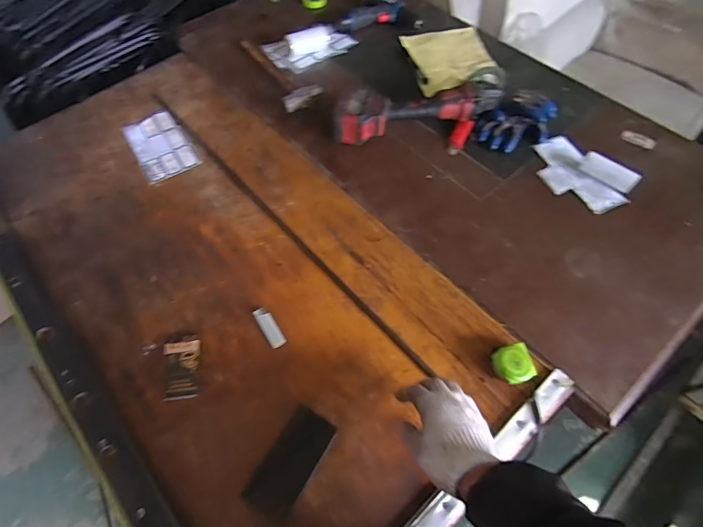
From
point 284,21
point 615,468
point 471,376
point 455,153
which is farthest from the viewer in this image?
point 615,468

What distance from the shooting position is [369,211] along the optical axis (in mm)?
859

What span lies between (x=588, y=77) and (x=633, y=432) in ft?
4.683

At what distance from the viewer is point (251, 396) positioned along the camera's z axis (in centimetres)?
64.8

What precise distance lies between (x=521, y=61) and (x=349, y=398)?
3.426 ft

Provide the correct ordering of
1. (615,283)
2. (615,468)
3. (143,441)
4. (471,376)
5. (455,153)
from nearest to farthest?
1. (143,441)
2. (471,376)
3. (615,283)
4. (455,153)
5. (615,468)

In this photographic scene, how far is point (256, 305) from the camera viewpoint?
2.427 feet

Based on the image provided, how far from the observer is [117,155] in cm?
89.2

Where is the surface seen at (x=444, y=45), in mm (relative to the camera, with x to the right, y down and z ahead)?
(251, -601, 1171)

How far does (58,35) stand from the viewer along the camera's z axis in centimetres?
104.8

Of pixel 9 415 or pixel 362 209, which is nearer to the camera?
pixel 362 209

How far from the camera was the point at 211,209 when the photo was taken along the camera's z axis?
0.811 m

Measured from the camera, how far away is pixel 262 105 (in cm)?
98.8

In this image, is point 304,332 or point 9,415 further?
point 9,415

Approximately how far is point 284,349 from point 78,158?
666 mm

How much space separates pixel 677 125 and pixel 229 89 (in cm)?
174.3

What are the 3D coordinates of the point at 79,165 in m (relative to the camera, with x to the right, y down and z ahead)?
(-0.616, -0.223, 0.870)

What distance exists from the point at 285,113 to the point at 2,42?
79.9 centimetres

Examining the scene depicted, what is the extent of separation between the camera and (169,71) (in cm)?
103.5

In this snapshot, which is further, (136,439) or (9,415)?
(9,415)

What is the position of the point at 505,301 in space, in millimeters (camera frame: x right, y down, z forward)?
(273, 68, 782)

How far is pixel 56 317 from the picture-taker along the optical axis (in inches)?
26.69

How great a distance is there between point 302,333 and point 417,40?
93.0cm
